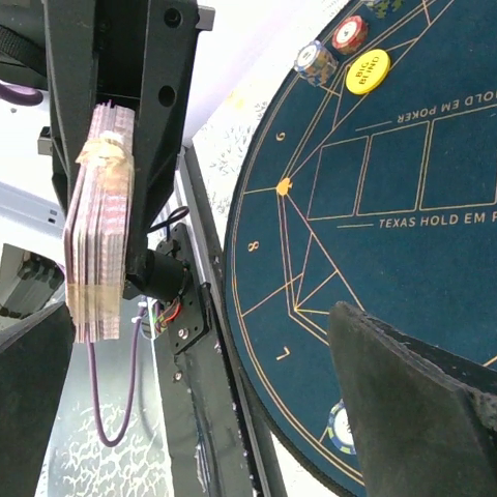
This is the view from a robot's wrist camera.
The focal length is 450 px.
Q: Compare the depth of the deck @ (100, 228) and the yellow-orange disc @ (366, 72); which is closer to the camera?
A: The deck.
